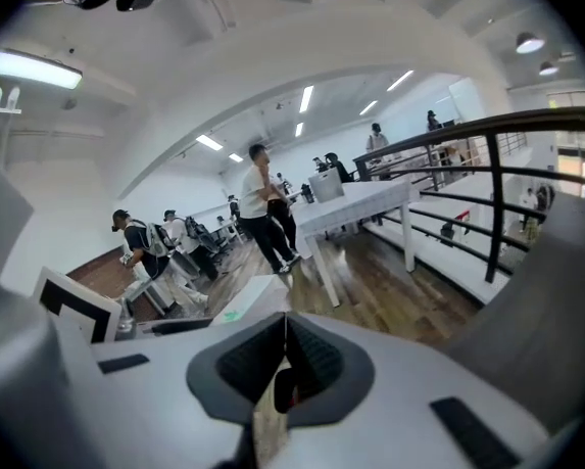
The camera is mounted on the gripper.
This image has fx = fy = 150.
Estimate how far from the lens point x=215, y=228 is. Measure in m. 4.64 m.
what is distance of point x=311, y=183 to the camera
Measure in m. 1.23 m.
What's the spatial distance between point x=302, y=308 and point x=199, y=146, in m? 4.71 m.
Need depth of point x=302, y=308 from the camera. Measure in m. 1.30 m.
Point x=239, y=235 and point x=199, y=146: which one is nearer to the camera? Point x=199, y=146.
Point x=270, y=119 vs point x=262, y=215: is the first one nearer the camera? No.
